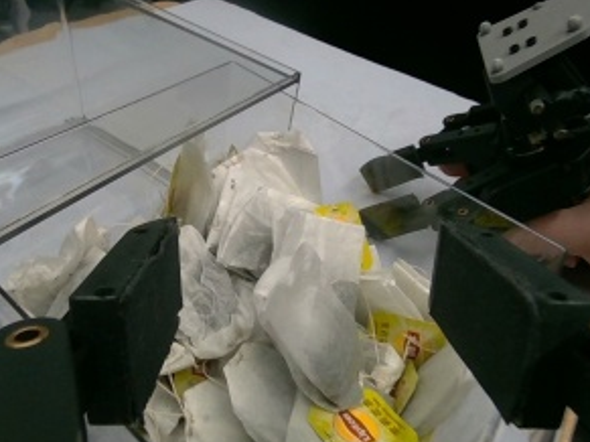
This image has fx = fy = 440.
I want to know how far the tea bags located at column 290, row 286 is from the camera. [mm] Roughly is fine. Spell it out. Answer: One hundred fifty millimetres
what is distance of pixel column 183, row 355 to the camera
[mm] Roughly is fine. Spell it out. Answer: One hundred fifty-three millimetres
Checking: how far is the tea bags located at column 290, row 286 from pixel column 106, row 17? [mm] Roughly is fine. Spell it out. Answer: Two hundred nine millimetres
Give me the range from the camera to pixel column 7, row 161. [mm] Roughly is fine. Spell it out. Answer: Two hundred eighty-six millimetres
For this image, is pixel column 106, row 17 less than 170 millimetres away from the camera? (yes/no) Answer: No
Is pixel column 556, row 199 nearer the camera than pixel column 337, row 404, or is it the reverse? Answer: Pixel column 337, row 404
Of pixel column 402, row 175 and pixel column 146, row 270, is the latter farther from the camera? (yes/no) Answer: No
